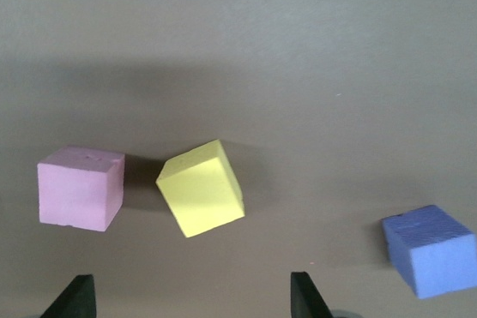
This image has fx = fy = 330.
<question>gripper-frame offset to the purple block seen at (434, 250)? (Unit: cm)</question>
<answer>Right: 21 cm; down: 4 cm; forward: 13 cm</answer>
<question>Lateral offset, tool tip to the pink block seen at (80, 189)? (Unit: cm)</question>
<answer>Left: 11 cm</answer>
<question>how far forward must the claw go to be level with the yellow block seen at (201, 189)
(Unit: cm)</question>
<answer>Roughly 13 cm</answer>
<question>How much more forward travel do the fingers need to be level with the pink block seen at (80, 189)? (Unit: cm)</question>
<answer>Roughly 13 cm</answer>
